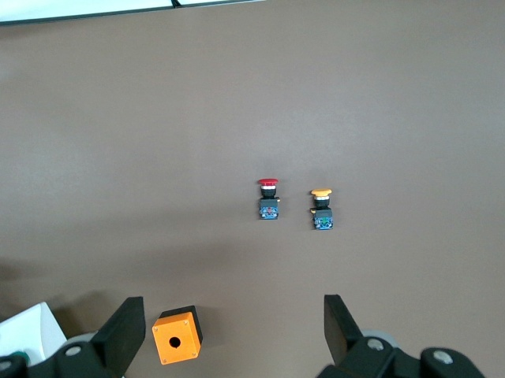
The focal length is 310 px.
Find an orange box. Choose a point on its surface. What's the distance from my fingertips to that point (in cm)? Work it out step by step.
Where the fingertips would meet: pixel (234, 301), depth ≈ 16.4 cm
Orange box: pixel (176, 330), depth ≈ 57.2 cm
Forward = object depth - fingertip depth = 57.2 - 16.4 = 40.8 cm
Right of the fingertips ≈ -13.6 cm
Down from the fingertips ≈ 20.5 cm
Total distance = sqrt(forward^2 + right^2 + down^2) = sqrt(40.8^2 + (-13.6)^2 + 20.5^2) = 47.6 cm
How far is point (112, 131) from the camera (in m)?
0.606
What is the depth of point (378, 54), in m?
0.589
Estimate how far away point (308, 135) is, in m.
0.603
